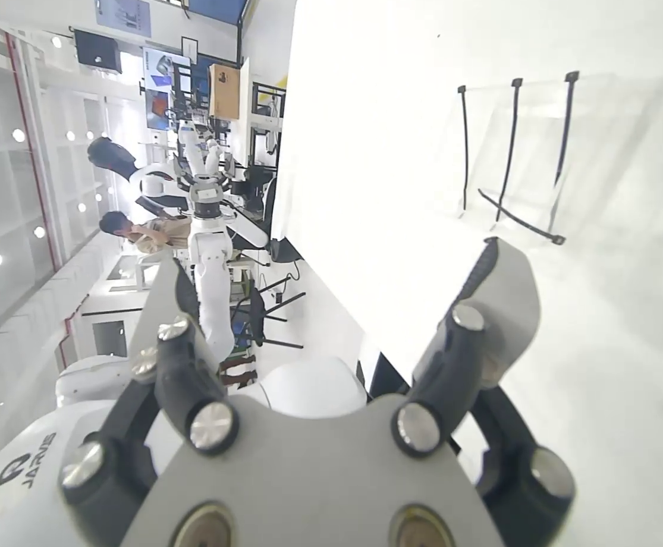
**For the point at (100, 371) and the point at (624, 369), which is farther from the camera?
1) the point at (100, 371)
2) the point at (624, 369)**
1)

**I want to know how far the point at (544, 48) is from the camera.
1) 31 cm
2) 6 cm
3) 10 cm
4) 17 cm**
4)

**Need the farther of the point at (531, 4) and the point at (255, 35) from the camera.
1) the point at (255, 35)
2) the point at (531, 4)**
1)

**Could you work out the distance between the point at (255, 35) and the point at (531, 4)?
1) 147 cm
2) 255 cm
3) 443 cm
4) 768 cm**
3)

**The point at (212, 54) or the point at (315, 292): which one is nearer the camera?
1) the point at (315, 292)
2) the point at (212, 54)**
1)

